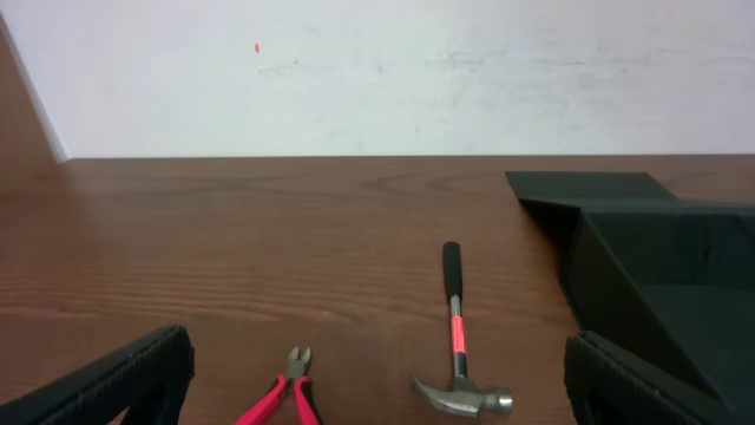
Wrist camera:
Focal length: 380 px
### Does the pliers at (297, 368) appear on the left or right relative to the tool tip?
Left.

### How far does the TCP still need to travel forward to reach the level of the pliers at (297, 368)?
0.125 metres.

